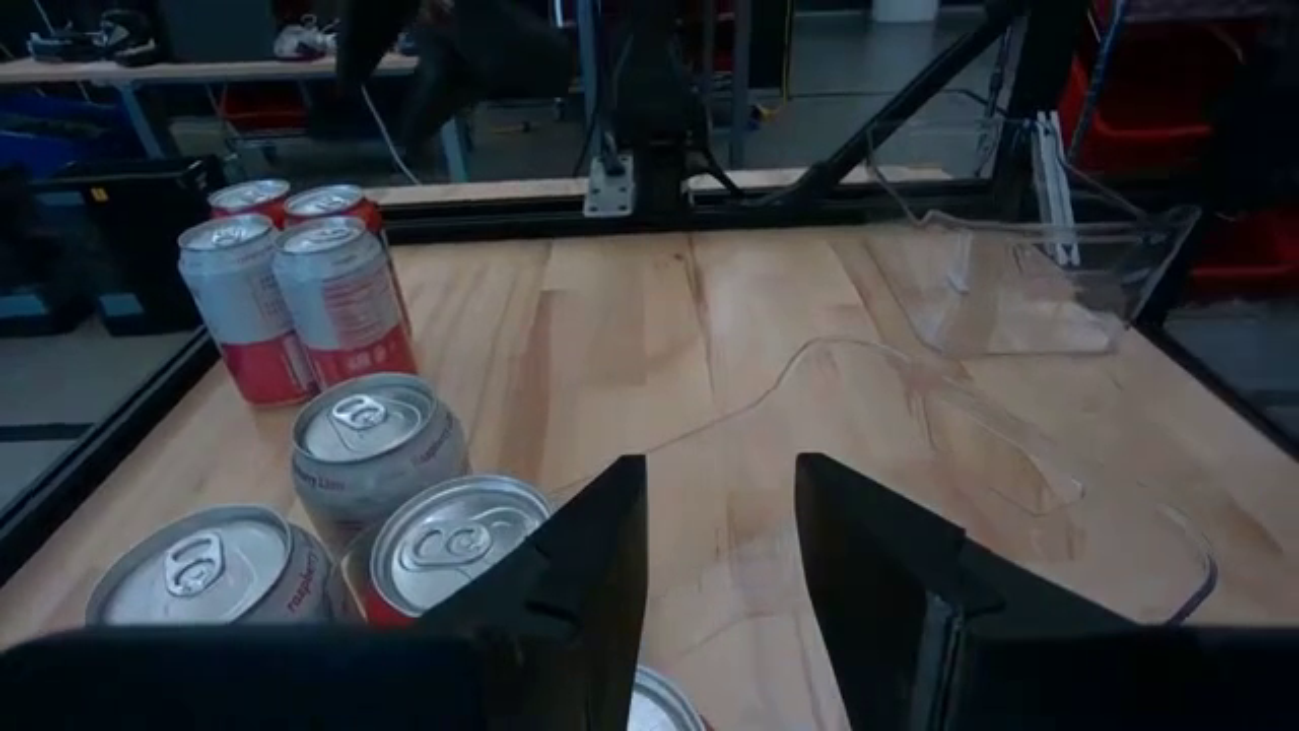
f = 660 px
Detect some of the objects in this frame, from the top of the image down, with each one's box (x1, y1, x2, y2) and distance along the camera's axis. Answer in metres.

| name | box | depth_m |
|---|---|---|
| red plastic bin | [1059, 24, 1250, 173] | 1.451 |
| wooden workbench | [0, 55, 418, 85] | 2.265 |
| red plastic bin | [217, 81, 309, 134] | 3.187 |
| clear plastic container | [869, 120, 1200, 357] | 0.466 |
| black storage box | [35, 156, 225, 335] | 2.124 |
| silver red soda can | [209, 179, 290, 227] | 0.463 |
| silver red soda can | [284, 185, 410, 333] | 0.461 |
| red plastic bin | [1189, 209, 1299, 301] | 1.677 |
| silver red soda can | [179, 215, 315, 406] | 0.399 |
| silver red soda can | [274, 217, 418, 386] | 0.391 |
| wooden workbench | [0, 225, 1299, 731] | 0.499 |
| silver red soda can | [292, 374, 469, 556] | 0.248 |
| silver red soda can | [359, 475, 550, 625] | 0.201 |
| silver red soda can | [85, 506, 359, 625] | 0.199 |

